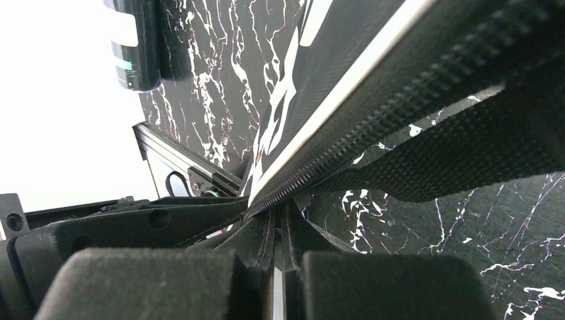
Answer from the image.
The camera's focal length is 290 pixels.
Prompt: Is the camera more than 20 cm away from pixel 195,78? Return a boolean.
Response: true

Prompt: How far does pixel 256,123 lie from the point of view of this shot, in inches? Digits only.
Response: 14.6

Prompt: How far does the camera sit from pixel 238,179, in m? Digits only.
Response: 0.463

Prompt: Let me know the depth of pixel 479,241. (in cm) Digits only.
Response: 24.0

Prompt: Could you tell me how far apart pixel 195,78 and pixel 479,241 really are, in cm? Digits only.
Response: 39.2

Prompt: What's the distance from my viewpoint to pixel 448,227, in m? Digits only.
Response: 0.253

